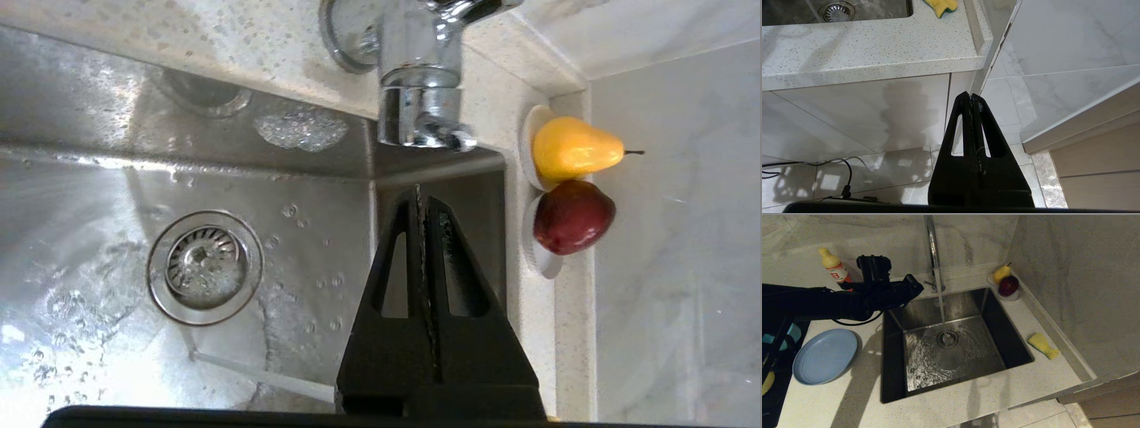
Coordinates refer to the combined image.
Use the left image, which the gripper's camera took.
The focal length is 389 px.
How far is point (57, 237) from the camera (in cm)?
32.3
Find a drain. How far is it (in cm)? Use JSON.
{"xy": [205, 268], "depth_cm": 41.4}
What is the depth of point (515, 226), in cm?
46.4
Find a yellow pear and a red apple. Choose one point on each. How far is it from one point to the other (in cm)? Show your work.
Yellow pear: at (573, 149), depth: about 45.1 cm
Red apple: at (573, 216), depth: about 43.4 cm
Gap across the image: about 7.9 cm
Depth gap = 45.1 - 43.4 = 1.7 cm
Total distance = sqrt(gap across the image^2 + depth gap^2) = sqrt(7.9^2 + 1.7^2) = 8.1 cm
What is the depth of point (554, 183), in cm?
47.9
